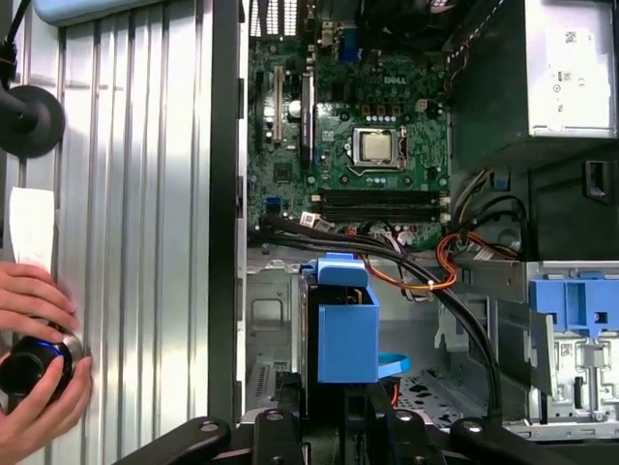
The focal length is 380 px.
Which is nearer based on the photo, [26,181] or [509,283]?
[509,283]

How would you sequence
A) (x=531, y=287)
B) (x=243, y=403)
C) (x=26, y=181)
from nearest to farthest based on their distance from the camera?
(x=243, y=403) → (x=531, y=287) → (x=26, y=181)

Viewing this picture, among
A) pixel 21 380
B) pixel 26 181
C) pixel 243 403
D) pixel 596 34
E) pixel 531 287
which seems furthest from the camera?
pixel 26 181

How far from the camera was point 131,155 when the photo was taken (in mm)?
450

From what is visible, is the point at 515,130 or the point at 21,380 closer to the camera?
the point at 515,130

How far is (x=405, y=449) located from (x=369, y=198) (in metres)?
0.37

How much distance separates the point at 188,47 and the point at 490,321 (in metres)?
0.45

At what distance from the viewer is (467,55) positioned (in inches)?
16.63

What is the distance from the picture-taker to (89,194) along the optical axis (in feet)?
1.46

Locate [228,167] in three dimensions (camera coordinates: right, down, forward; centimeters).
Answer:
(-6.0, -5.2, 28.2)

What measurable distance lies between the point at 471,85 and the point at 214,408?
40.5cm

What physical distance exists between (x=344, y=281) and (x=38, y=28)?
531mm

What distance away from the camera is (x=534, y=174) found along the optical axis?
46.1cm

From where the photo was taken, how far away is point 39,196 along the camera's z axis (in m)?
0.44

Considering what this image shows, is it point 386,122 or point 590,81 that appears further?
point 386,122

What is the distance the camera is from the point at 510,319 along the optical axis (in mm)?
329

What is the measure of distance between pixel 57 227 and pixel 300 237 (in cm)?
29.1

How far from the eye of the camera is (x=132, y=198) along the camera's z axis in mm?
447

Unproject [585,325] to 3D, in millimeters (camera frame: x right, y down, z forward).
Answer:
(217, 70, 298)

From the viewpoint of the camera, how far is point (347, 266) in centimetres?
13.1

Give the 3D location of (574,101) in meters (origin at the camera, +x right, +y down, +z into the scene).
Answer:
(0.223, -0.114, 0.318)

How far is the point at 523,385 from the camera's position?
313 millimetres

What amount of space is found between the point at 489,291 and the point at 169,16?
0.48 metres
